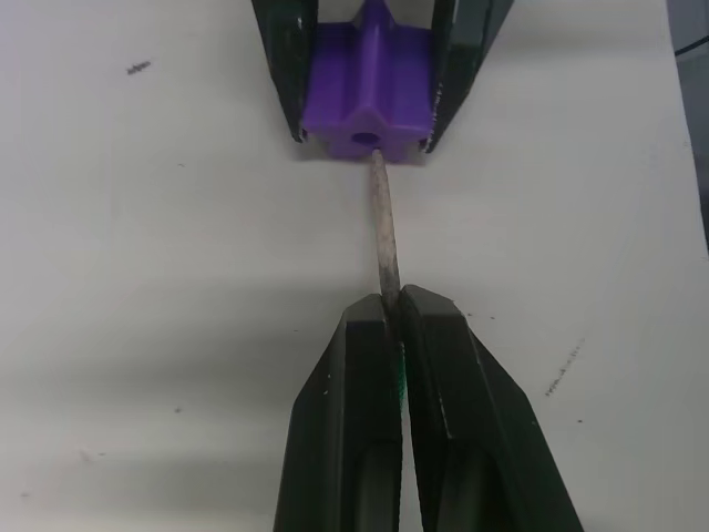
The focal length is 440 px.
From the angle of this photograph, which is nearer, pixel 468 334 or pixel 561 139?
pixel 468 334

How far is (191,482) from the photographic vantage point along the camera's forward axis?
107 millimetres

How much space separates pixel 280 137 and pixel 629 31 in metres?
0.11

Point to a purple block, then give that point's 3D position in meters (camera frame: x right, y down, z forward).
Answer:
(372, 93), at (0.004, -0.038, 0.097)

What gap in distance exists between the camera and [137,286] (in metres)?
0.12

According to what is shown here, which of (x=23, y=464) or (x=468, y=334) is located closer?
(x=468, y=334)

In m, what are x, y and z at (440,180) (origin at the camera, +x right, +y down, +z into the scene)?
(0.024, -0.023, 0.120)

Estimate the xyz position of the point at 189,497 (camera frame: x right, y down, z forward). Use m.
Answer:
(-0.040, 0.057, 0.106)

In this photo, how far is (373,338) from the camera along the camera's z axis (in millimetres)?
73

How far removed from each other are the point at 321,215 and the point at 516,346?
61 mm

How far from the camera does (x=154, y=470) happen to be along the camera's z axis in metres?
0.11

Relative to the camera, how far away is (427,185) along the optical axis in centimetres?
12.0

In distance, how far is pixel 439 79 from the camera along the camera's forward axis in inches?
3.93

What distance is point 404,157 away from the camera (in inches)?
4.72

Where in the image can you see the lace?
(383, 238)

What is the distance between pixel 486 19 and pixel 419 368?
0.07m

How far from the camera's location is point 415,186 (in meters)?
0.12

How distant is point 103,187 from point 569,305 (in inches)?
5.21
